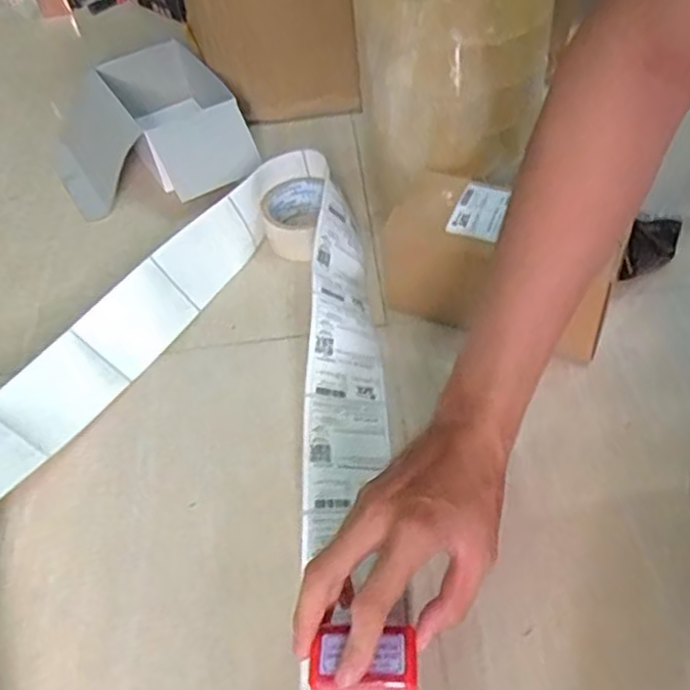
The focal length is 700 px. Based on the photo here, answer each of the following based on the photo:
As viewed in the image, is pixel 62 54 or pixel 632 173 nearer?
pixel 632 173

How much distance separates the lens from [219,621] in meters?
0.54

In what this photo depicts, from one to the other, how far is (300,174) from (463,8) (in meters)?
0.29

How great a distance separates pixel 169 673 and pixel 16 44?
1.12 m

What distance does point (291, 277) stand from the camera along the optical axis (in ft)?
2.47

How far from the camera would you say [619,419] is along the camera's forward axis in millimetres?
609

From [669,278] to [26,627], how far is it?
2.141ft

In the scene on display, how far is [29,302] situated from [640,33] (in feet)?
2.14

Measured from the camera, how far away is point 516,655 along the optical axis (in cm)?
50.9

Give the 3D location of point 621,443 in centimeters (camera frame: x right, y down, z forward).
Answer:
(23.3, 8.2, 58.9)

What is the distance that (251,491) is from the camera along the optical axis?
607mm

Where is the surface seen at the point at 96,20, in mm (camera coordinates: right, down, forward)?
(-428, -560, 1196)

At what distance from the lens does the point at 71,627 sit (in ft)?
1.81

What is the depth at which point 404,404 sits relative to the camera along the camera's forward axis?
2.134ft

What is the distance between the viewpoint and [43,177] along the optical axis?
3.042 ft

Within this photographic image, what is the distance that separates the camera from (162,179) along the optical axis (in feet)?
2.80

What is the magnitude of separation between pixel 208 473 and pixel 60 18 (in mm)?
1015

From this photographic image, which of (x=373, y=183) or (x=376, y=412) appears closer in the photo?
(x=376, y=412)

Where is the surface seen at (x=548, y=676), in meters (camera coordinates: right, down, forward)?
(0.141, 0.228, 0.500)

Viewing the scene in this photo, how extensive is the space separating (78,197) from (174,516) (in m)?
0.49

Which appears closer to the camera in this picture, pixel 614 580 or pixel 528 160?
pixel 528 160

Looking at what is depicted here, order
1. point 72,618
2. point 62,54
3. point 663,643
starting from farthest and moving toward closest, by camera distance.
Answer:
1. point 62,54
2. point 72,618
3. point 663,643

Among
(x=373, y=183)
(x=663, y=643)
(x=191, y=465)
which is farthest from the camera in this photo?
(x=373, y=183)
